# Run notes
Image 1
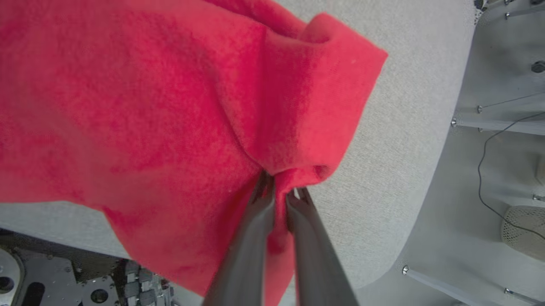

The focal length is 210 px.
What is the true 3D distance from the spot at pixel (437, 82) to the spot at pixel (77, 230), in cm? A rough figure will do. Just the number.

38

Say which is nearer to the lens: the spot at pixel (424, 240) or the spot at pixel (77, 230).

spot at pixel (77, 230)

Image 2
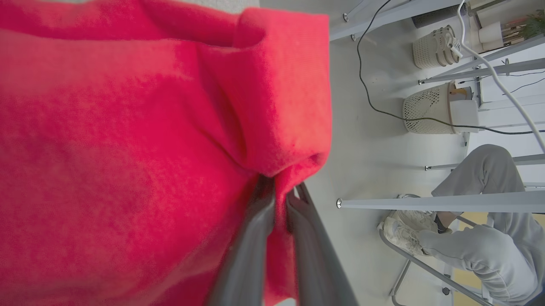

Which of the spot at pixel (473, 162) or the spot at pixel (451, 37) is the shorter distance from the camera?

spot at pixel (473, 162)

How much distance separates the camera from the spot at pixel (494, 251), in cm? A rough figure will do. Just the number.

50

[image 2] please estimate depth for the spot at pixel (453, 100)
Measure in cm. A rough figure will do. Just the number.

96

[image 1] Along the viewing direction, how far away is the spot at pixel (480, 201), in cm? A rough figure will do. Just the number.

95

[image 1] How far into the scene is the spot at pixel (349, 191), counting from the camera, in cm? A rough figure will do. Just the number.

22

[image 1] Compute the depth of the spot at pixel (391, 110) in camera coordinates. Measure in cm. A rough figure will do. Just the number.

22

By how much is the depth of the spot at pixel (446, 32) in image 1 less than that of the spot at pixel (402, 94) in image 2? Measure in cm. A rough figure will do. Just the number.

95

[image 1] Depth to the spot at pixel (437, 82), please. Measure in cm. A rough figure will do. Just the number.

25

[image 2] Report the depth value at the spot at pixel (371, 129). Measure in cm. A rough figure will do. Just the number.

97

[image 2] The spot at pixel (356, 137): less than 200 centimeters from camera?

yes

